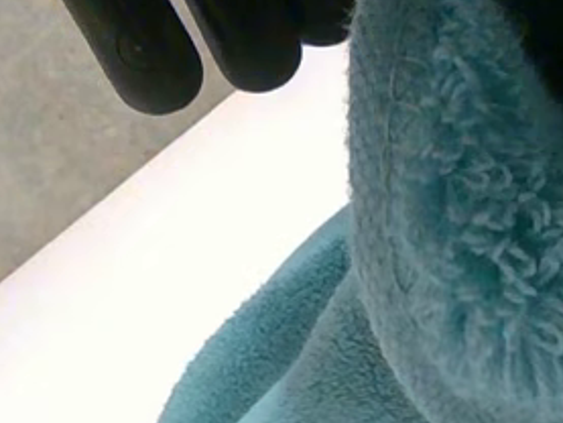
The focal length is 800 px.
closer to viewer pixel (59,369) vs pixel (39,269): pixel (59,369)
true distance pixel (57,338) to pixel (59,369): 3.5cm
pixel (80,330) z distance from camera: 48.2cm
